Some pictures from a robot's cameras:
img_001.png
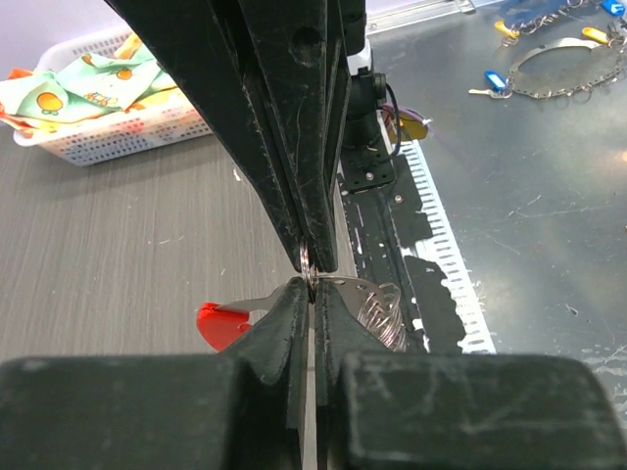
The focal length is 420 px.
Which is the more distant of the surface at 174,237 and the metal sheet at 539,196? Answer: the surface at 174,237
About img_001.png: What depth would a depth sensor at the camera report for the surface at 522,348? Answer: 44.7 centimetres
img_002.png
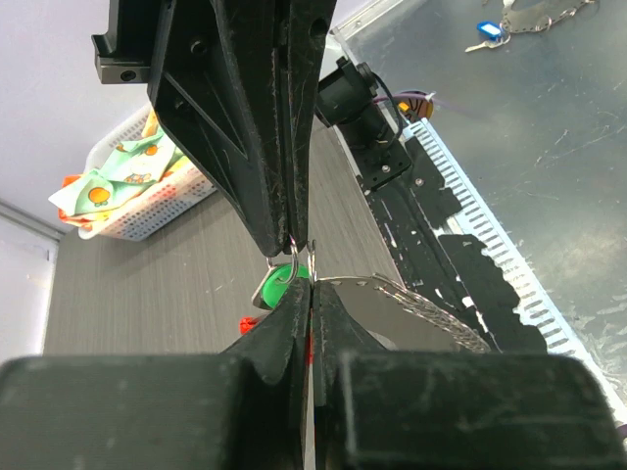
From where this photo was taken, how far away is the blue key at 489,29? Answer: 61.4 centimetres
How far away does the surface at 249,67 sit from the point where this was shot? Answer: 13.1 centimetres
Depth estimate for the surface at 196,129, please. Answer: 17.3 centimetres
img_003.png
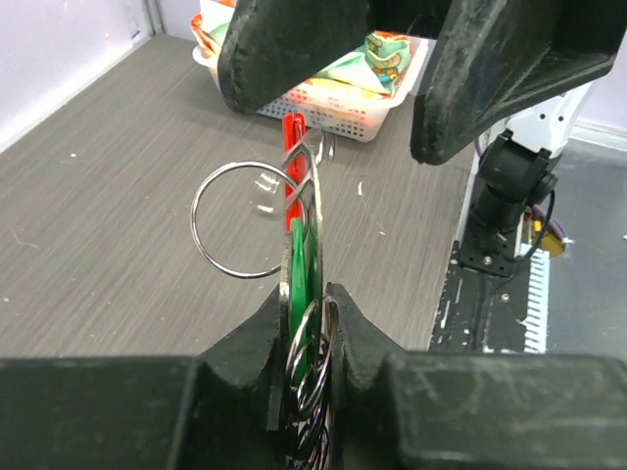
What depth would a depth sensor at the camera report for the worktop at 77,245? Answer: 56.2 centimetres
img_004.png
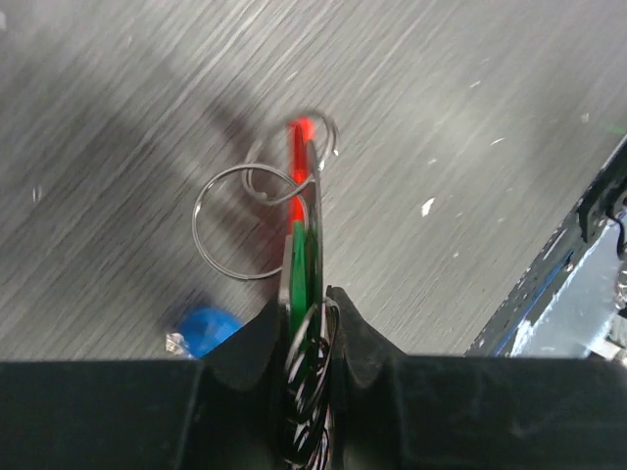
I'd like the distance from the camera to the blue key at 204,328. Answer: 16.5 centimetres
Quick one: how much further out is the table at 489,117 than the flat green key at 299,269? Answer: 10.3 centimetres
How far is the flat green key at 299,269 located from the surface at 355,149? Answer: 7.1 centimetres
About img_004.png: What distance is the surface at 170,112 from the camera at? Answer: 12.7 centimetres
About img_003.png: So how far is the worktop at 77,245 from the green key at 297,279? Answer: 53.0 centimetres
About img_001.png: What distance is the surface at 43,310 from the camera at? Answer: 59.8 centimetres
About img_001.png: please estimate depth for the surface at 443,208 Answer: 55.7 centimetres
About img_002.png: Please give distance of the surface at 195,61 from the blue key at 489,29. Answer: 59.8 centimetres
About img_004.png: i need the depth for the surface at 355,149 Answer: 18.2 centimetres
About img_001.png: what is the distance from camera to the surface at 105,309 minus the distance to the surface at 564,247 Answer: 8.3 centimetres
